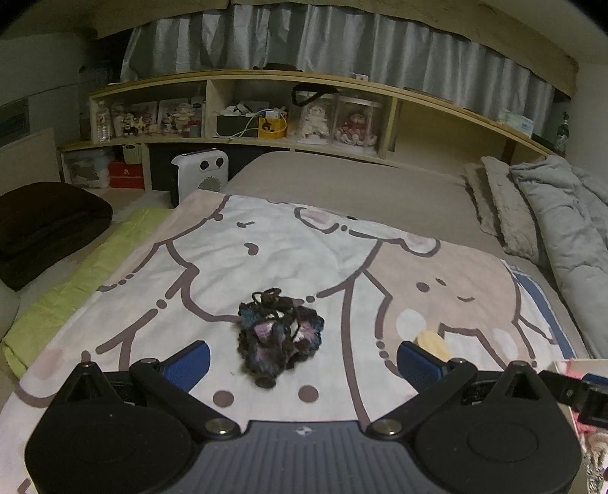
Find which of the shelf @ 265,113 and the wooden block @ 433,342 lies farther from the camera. shelf
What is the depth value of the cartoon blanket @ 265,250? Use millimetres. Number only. 443
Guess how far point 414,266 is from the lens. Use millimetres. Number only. 466
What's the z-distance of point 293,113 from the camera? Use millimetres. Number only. 985
